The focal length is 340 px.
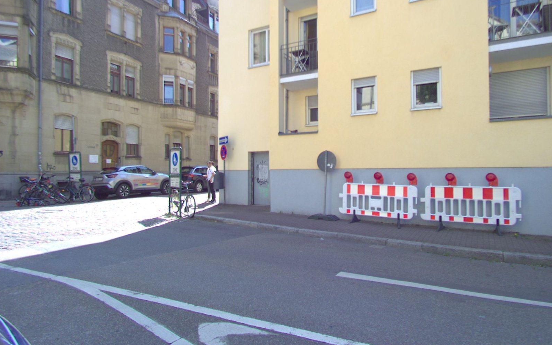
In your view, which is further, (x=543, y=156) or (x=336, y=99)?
(x=336, y=99)

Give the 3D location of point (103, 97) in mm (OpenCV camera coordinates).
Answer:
(-9517, -4032, 19186)

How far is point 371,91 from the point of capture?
11.2m

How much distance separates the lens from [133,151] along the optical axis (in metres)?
23.6

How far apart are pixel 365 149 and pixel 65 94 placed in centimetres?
1555

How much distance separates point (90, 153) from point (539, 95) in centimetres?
1937

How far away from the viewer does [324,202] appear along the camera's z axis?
1008 cm

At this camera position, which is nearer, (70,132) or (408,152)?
(408,152)

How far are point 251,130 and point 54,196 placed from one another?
8.58m

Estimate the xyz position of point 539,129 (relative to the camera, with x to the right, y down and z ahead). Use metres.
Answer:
(5.77, -0.92, 7.38)

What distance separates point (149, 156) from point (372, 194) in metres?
16.8

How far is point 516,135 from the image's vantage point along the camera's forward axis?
7.60 meters

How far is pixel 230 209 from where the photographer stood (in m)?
12.4

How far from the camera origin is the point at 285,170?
35.2ft

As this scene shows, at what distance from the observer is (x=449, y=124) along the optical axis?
27.3 ft

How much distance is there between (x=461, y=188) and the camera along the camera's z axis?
7946 millimetres

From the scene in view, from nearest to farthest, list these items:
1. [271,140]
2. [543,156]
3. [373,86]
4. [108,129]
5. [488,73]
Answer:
1. [543,156]
2. [488,73]
3. [373,86]
4. [271,140]
5. [108,129]

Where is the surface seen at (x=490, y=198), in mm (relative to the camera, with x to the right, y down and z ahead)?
(4833, 561, 7667)

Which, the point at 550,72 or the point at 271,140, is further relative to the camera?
the point at 271,140

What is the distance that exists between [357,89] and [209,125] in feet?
62.4

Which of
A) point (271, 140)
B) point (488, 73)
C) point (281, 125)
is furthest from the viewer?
point (271, 140)

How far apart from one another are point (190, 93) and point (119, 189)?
10.6m

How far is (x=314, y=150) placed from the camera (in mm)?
10184
